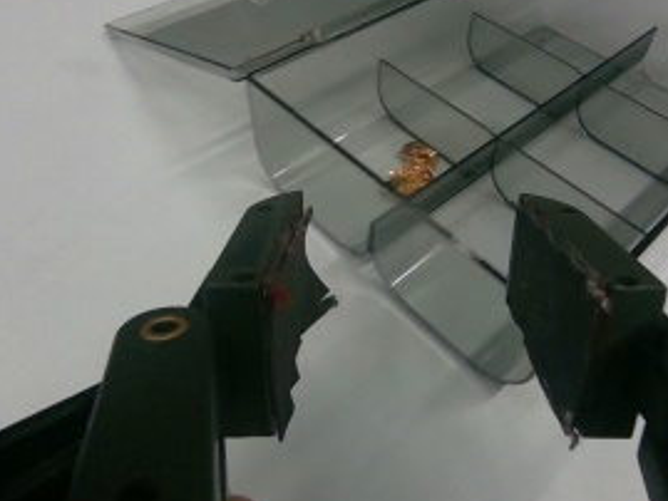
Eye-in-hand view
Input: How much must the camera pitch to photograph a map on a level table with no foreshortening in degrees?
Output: 36 deg
